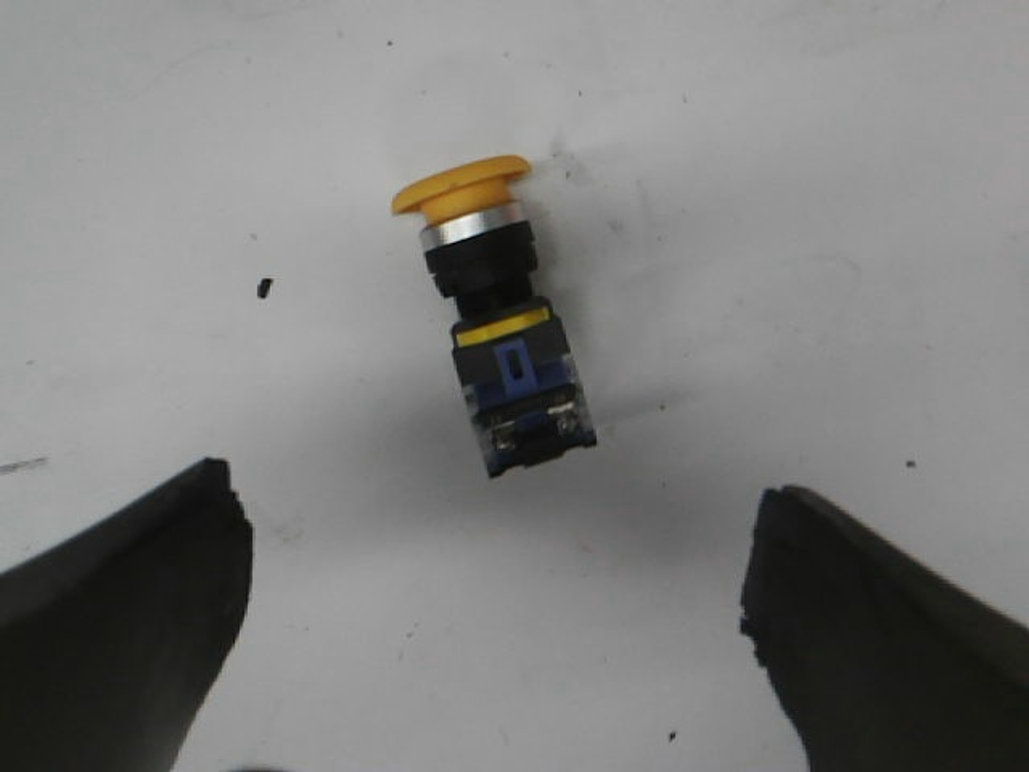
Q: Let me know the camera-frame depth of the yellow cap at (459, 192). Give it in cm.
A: about 19.3 cm
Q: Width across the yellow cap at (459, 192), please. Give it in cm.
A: about 1.1 cm
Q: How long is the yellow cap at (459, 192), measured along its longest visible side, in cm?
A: about 3.6 cm
